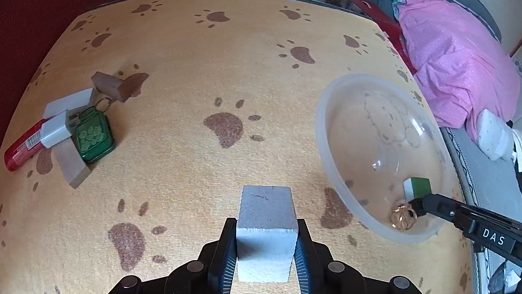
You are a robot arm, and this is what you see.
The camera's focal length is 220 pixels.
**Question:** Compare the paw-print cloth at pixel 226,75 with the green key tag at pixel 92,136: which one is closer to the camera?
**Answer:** The green key tag

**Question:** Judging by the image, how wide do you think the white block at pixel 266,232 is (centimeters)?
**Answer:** About 2.9 cm

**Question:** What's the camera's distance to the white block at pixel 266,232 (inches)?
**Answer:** About 4.0 in

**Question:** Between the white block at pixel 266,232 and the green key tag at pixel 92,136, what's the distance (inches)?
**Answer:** About 8.2 in

